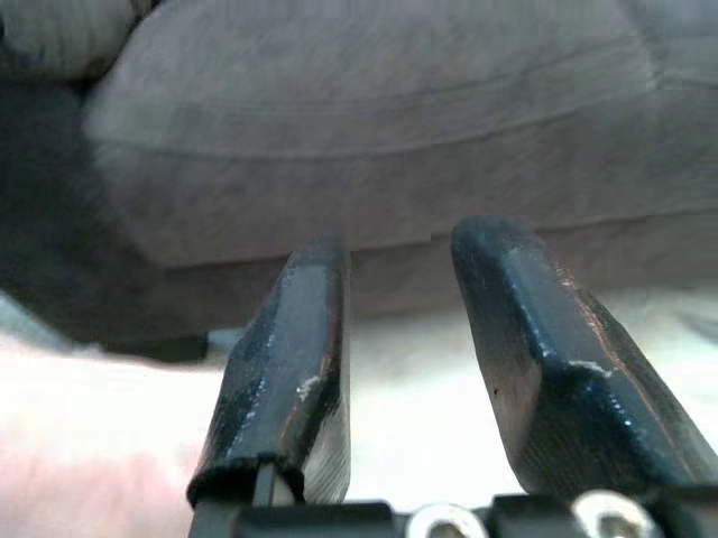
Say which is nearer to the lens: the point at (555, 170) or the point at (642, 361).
The point at (642, 361).

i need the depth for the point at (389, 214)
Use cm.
43.7 centimeters.

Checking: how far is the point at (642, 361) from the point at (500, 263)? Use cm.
2.3 centimeters.

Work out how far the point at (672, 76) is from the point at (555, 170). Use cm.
11.8 centimeters.

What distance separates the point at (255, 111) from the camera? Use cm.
37.8 centimeters.

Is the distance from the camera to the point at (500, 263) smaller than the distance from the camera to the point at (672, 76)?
Yes.

